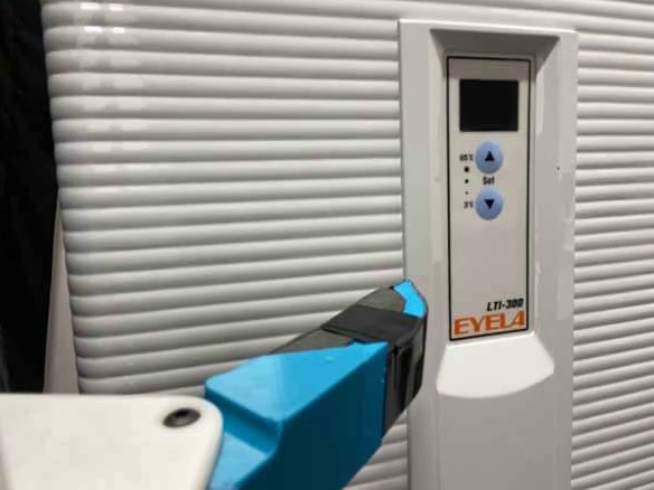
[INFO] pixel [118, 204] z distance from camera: 182 mm
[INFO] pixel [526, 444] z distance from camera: 235 mm
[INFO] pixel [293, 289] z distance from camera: 201 mm
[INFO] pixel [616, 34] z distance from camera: 224 mm
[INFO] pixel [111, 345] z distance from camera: 187 mm
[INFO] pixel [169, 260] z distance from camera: 189 mm
